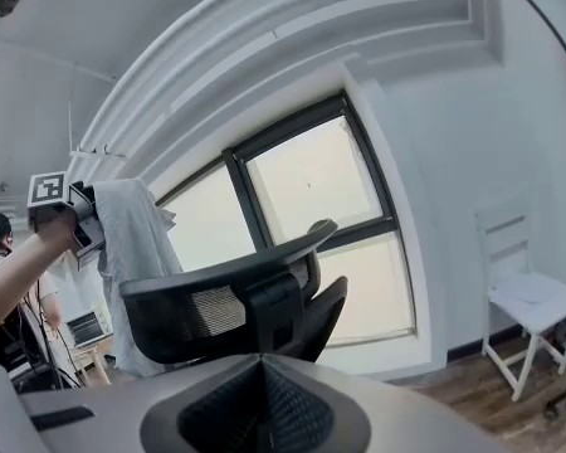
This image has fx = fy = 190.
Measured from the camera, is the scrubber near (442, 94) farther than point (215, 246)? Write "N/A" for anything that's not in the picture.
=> N/A
